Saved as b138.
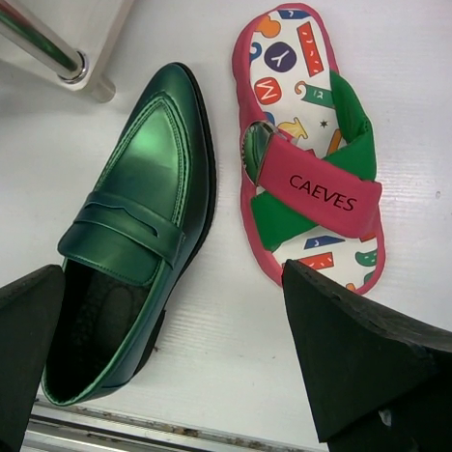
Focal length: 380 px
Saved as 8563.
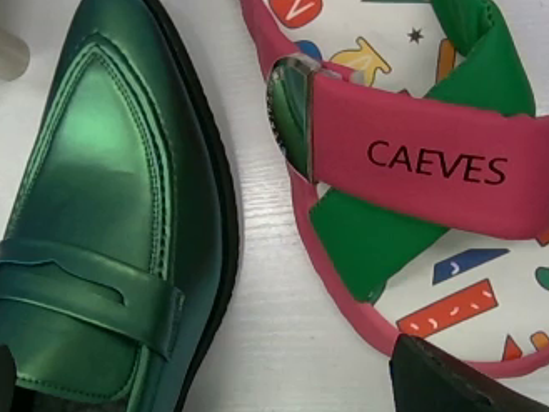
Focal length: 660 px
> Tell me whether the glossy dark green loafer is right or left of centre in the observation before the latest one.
left
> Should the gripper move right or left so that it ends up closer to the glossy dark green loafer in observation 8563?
left
